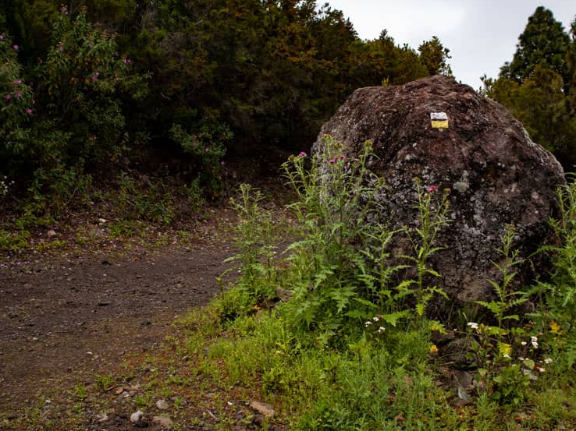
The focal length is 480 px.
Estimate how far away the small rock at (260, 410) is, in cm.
304.3
